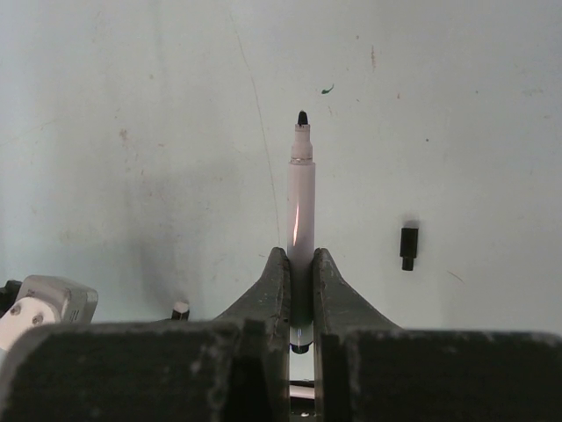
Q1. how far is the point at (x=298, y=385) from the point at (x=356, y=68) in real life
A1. Around 28.7 centimetres, point to point.

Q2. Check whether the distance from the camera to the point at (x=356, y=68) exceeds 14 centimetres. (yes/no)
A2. yes

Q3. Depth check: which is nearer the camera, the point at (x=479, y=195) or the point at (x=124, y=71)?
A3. The point at (x=479, y=195) is in front.

